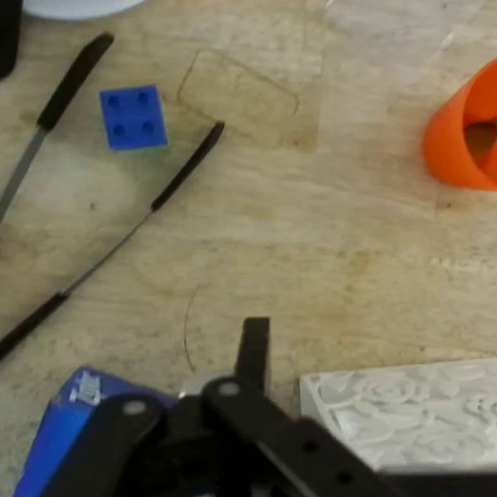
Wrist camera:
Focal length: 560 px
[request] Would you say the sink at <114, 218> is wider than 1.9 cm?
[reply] not found
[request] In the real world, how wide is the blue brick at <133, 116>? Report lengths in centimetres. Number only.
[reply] 3.2
